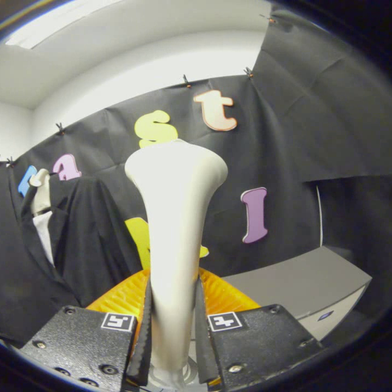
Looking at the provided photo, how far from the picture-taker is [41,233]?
340mm

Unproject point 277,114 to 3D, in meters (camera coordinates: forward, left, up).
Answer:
(0.683, -0.398, 0.444)

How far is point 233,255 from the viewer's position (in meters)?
0.781

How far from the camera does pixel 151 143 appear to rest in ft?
2.551

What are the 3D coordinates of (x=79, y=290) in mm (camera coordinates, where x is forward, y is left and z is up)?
(322, 301, -293)

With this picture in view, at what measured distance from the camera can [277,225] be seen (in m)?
0.770

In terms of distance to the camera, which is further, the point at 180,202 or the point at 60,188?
the point at 60,188

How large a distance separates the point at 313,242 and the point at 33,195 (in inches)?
48.77

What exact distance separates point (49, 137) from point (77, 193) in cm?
87.1

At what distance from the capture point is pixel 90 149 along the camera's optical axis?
0.789m

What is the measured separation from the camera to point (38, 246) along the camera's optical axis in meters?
0.329

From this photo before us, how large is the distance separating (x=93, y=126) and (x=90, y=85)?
1.517ft

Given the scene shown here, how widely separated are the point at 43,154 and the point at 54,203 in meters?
0.805

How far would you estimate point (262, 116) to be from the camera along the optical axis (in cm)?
73.4

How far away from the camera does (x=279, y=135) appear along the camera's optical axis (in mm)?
720

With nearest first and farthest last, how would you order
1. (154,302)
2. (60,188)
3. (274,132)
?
(154,302)
(60,188)
(274,132)

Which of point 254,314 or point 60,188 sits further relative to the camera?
point 60,188
